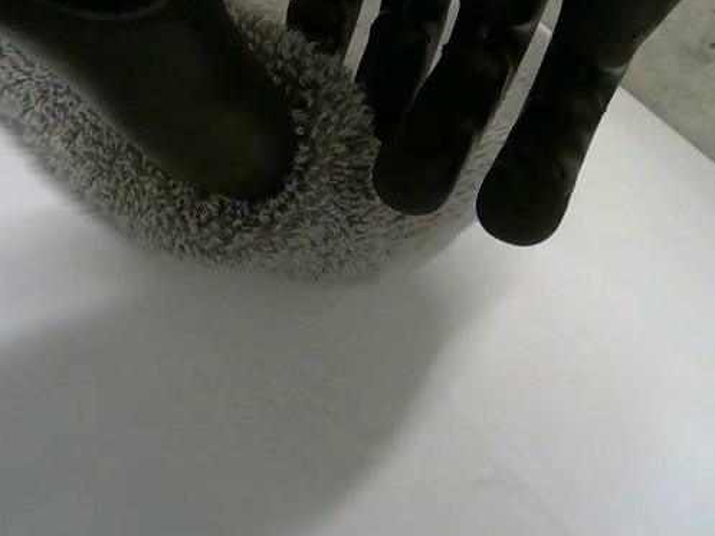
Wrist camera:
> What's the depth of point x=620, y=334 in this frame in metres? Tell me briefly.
Point x=620, y=334 has a depth from the camera of 0.22 m.
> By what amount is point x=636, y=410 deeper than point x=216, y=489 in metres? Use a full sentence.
The difference in camera distance, point x=636, y=410 minus point x=216, y=489, is 0.08 m.
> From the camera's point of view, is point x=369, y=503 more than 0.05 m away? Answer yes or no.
yes
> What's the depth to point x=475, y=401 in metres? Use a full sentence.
In this image, the depth of point x=475, y=401 is roughly 0.15 m.
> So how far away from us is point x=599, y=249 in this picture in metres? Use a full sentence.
As far as I can tell, point x=599, y=249 is 0.26 m from the camera.
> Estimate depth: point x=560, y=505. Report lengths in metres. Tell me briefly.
Point x=560, y=505 appears at a camera distance of 0.14 m.
